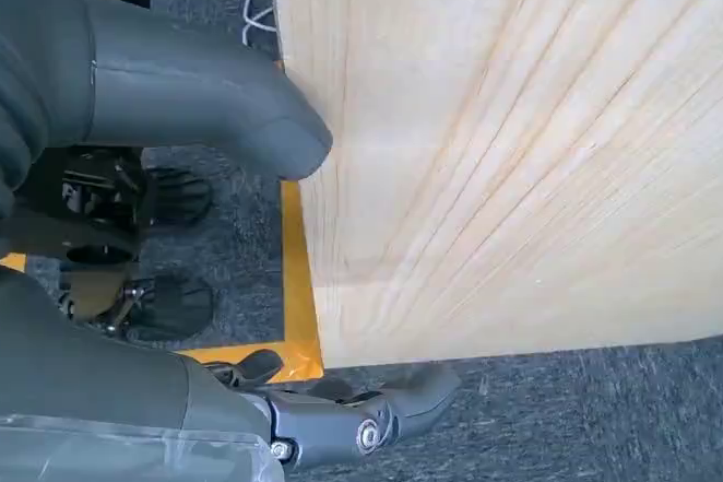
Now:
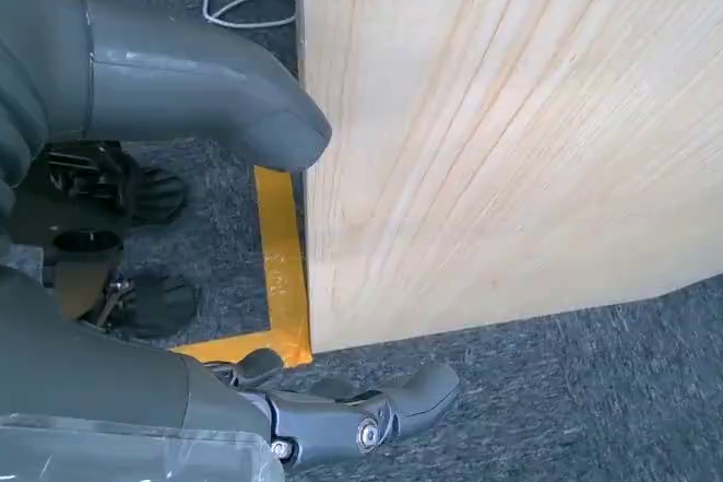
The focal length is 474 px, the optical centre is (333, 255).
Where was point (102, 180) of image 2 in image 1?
[117, 199]
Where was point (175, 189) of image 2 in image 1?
[201, 192]
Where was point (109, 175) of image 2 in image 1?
[125, 194]
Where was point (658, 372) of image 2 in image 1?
[685, 420]
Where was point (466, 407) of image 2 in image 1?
[477, 437]
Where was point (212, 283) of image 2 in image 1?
[230, 289]
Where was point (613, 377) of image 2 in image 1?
[635, 422]
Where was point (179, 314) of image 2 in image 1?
[196, 317]
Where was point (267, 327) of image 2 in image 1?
[281, 337]
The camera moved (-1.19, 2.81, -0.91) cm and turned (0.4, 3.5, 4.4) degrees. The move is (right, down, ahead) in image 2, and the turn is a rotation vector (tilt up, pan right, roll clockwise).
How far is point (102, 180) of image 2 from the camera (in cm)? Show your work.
In image 1: (117, 199)
Lens distortion: small
Without the rotation = (117, 199) rotated by (-0.4, -3.5, -4.4) degrees = (77, 219)
Disparity in y = 219 − 180 = 39 px
Pixels from centre = 219 − 255 = -36 px
Depth = (focal length × move down − pixels from centre × move ahead) ÷ disparity = (474 × 2.81 − (-36) × (-0.91)) ÷ 39 = (1331.94 − 32.76) ÷ 39 = 1299.18 ÷ 39 = 33.3 cm
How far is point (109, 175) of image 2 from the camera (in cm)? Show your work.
In image 1: (125, 194)
Lens distortion: small
Without the rotation = (125, 194) rotated by (-0.4, -3.5, -4.4) degrees = (86, 213)
Disparity in y = 213 − 175 = 38 px
Pixels from centre = 213 − 255 = -42 px
Depth = (focal length × move down − pixels from centre × move ahead) ÷ disparity = (474 × 2.81 − (-42) × (-0.91)) ÷ 38 = (1331.94 − 38.22) ÷ 38 = 1293.72 ÷ 38 = 34.0 cm
